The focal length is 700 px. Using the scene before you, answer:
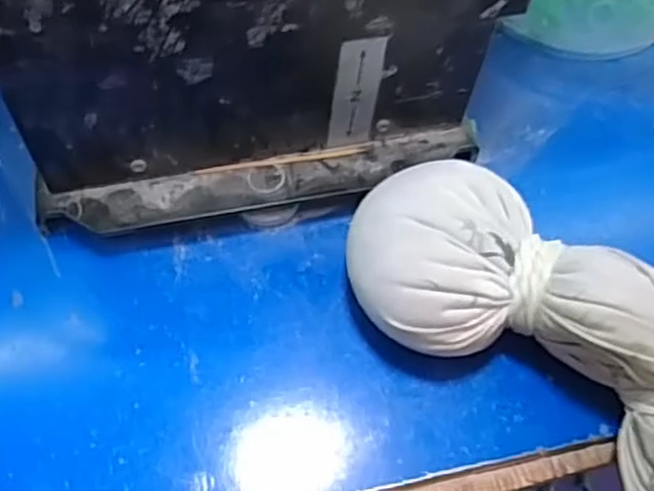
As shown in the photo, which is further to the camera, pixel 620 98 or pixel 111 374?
pixel 620 98

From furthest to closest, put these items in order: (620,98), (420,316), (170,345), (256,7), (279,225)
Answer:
(620,98) → (279,225) → (170,345) → (420,316) → (256,7)

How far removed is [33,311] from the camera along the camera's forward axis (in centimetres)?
23.0

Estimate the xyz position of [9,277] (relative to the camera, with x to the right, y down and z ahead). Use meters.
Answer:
(-0.109, 0.011, 0.235)

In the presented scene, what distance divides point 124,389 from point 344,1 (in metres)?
0.13

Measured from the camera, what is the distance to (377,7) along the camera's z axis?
0.624 feet

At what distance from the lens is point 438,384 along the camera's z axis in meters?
0.23

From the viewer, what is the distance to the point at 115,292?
23.5 cm

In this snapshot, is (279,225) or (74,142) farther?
(279,225)

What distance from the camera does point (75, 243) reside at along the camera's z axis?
243mm

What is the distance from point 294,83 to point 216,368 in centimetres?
9.3

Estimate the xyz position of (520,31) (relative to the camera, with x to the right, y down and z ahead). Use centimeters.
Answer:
(8.2, -9.1, 29.8)

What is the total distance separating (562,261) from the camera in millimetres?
208

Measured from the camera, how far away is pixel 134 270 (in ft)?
0.79

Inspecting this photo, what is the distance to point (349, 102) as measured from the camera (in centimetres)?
23.0

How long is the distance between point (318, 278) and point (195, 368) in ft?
0.17

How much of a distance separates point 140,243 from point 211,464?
0.08m

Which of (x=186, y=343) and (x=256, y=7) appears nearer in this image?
(x=256, y=7)

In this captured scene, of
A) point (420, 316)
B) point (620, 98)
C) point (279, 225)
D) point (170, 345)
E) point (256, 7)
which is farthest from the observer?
point (620, 98)

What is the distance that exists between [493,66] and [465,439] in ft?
0.52

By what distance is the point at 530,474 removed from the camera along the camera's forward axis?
219 mm

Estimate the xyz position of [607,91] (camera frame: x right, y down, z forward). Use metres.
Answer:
(0.114, -0.063, 0.290)

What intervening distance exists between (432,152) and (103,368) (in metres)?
0.14
